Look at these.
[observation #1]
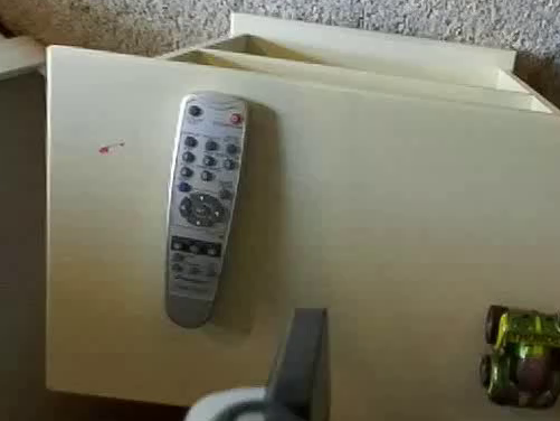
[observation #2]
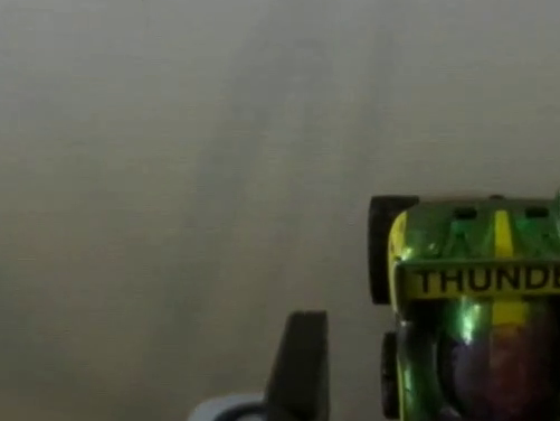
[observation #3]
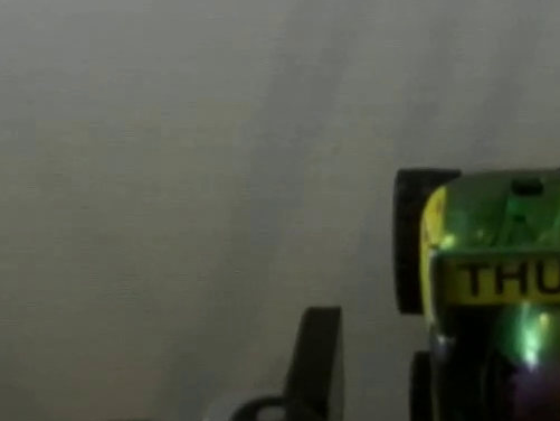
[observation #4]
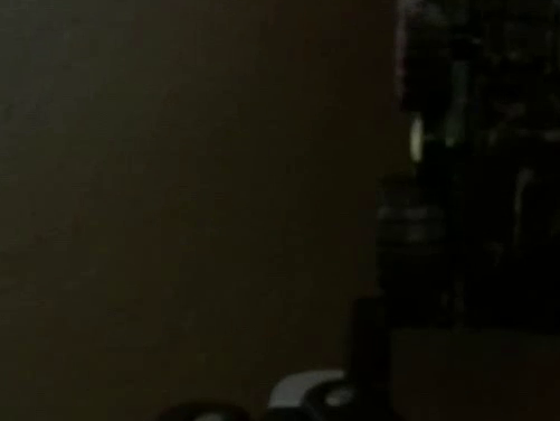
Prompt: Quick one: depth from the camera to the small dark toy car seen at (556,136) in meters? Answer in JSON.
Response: {"value_m": 0.151}

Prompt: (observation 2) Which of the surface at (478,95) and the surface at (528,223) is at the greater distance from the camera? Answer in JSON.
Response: {"value": "surface at (478,95)"}

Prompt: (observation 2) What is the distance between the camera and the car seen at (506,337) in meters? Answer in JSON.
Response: {"value_m": 0.180}

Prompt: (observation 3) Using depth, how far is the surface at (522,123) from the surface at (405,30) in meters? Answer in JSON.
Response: {"value_m": 0.030}

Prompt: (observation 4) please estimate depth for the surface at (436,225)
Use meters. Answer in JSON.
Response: {"value_m": 0.154}

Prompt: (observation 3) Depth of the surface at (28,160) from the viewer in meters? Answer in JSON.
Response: {"value_m": 0.188}

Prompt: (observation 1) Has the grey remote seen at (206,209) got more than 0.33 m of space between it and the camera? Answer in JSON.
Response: {"value": true}

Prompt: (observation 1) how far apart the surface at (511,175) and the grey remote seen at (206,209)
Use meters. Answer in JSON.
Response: {"value_m": 0.216}

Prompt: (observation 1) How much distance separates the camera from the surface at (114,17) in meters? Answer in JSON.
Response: {"value_m": 1.383}

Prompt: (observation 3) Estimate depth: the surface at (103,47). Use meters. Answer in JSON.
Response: {"value_m": 0.176}

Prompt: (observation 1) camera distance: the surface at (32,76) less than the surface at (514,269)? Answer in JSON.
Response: {"value": false}

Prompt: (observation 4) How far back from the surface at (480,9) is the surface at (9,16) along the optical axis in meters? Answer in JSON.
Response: {"value_m": 0.039}

